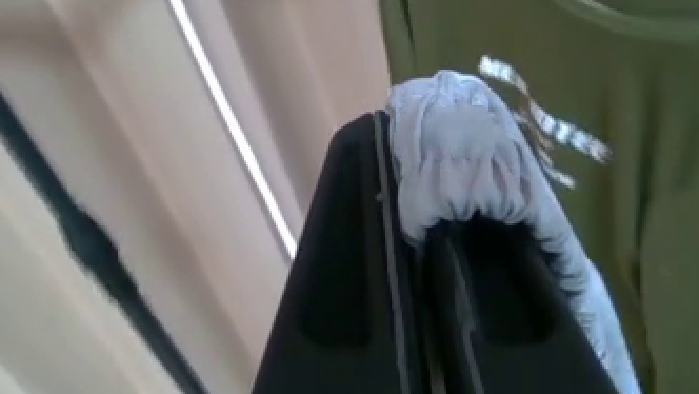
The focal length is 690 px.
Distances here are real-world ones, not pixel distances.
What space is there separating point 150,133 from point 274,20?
188 millimetres

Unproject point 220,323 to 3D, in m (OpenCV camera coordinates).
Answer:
(-0.186, 0.181, 1.000)

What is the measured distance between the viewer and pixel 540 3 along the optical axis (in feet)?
1.534

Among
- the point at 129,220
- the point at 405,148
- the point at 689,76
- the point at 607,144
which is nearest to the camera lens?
the point at 405,148

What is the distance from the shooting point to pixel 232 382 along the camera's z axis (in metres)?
1.064

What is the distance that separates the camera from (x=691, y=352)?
51.3 centimetres

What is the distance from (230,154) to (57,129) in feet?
0.592

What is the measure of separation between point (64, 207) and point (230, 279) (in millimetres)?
454

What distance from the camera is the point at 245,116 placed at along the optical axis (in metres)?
0.734

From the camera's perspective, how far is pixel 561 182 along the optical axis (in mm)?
558

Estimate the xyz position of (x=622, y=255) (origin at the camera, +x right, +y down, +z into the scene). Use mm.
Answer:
(209, 45, 528)

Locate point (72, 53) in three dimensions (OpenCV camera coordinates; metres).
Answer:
(-0.282, -0.146, 0.693)

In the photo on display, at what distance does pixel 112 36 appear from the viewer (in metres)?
0.671

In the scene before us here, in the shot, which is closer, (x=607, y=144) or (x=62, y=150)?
(x=607, y=144)

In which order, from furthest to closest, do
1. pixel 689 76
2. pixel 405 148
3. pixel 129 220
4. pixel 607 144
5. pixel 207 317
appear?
pixel 207 317 > pixel 129 220 > pixel 607 144 > pixel 689 76 > pixel 405 148

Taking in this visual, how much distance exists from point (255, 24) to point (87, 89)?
0.629 feet

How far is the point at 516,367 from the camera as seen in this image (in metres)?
0.082

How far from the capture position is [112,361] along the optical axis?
0.995 m

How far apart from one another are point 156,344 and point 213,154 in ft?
0.785

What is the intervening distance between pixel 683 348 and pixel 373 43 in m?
0.431

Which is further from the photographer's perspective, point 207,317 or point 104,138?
point 207,317

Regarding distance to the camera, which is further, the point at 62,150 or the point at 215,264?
the point at 215,264

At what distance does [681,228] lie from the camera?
0.446 meters
